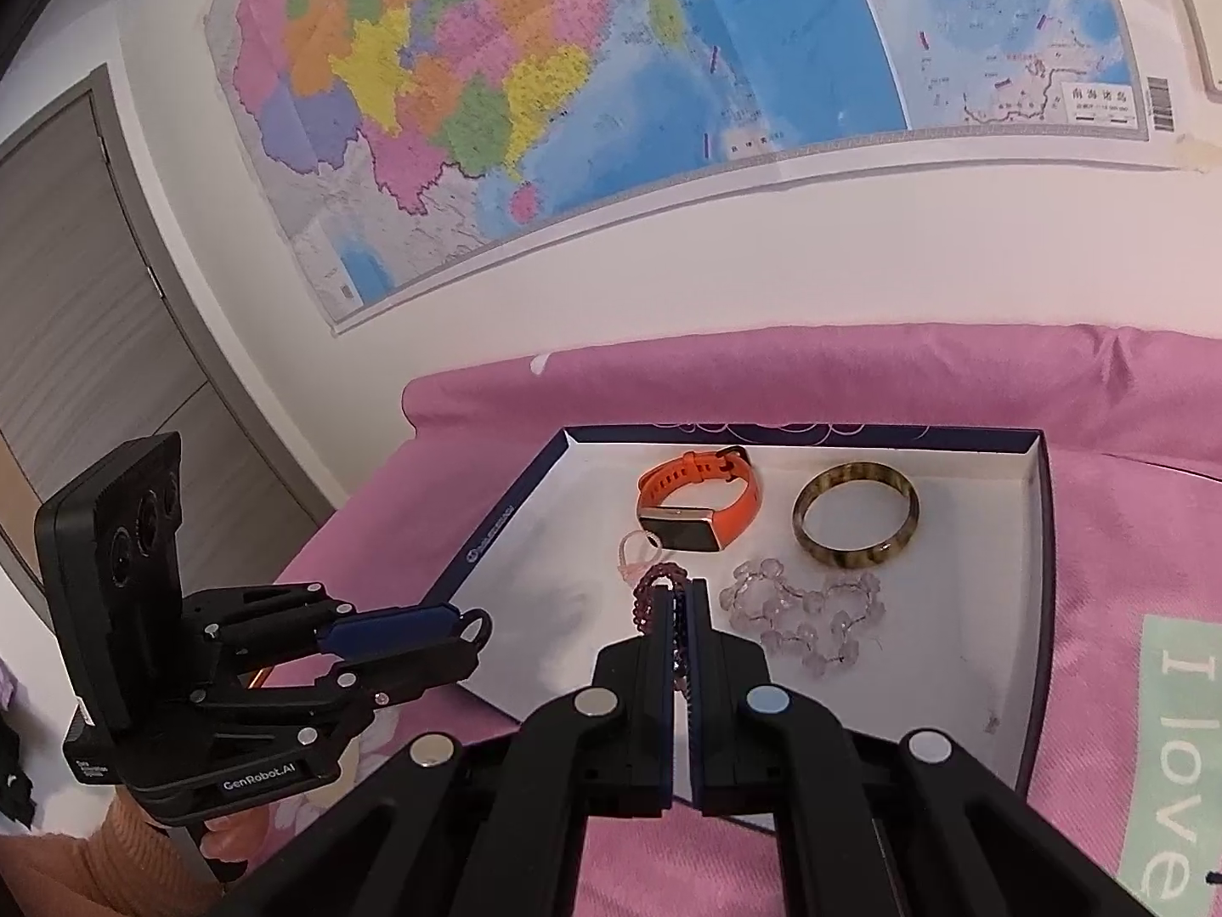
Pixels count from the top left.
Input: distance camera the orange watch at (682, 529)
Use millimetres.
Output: about 256 mm
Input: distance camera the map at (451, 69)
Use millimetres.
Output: about 278 mm
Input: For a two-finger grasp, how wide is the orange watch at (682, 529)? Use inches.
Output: about 2.5 in
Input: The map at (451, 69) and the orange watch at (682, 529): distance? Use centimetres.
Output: about 37.4 cm
